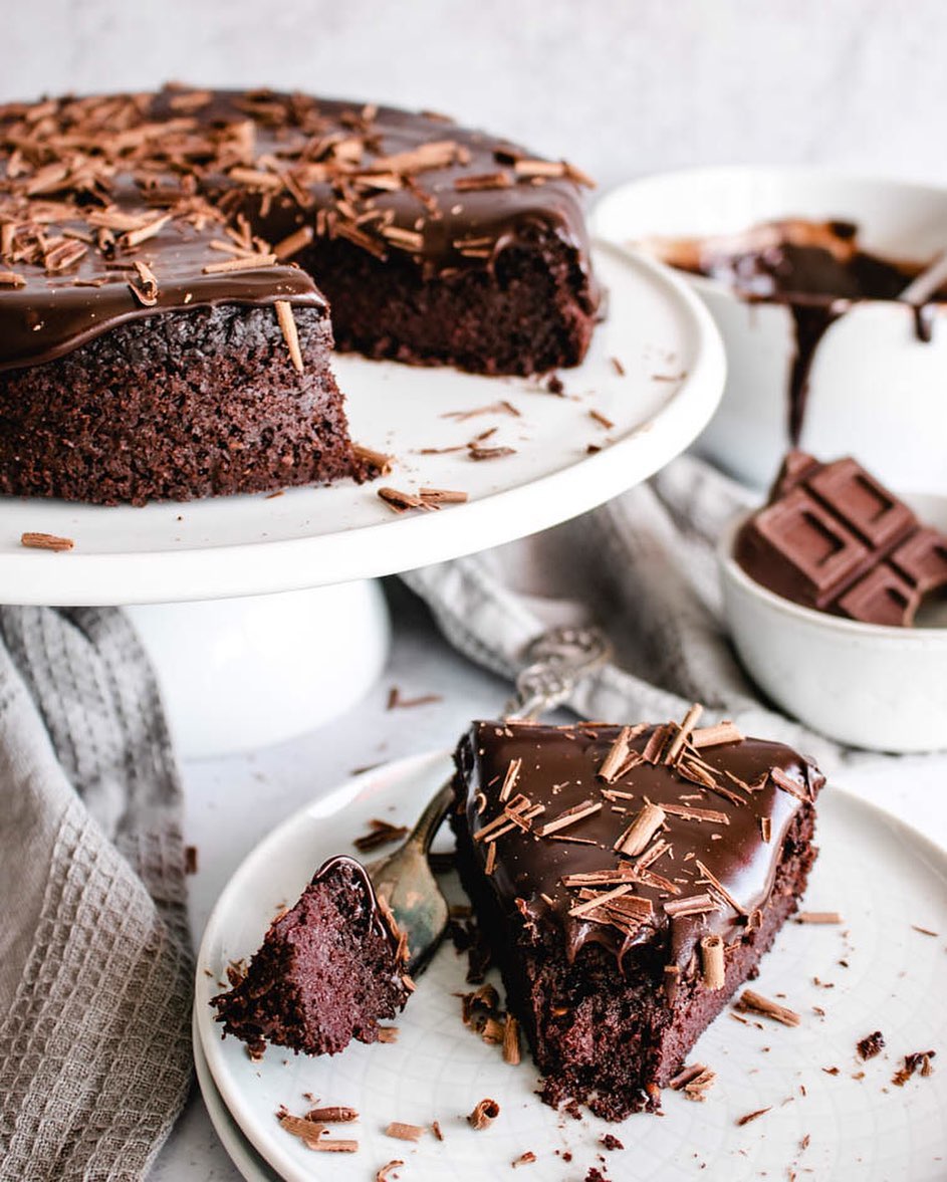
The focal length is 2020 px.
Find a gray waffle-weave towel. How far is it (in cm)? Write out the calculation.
Location: (628, 601)
Opposite edges: (405, 575), (869, 756)
Span in the image = sqrt((869 - 405)^2 + (756 - 575)^2) = 498 px
Actual span: about 15.7 cm
Distance = focal length * actual span / span in the image = 2020 * 15.7 / 498 = 63.7 cm
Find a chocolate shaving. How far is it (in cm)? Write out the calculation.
Location: (313, 1135)
Opposite edges: (277, 1116), (353, 1153)
Span in the image = sqrt((353 - 277)^2 + (1153 - 1116)^2) = 85 px
Actual span: about 1.8 cm
Distance = focal length * actual span / span in the image = 2020 * 1.8 / 85 = 42.8 cm
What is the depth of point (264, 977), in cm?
43.0
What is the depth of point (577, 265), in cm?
57.6
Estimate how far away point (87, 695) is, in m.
0.560
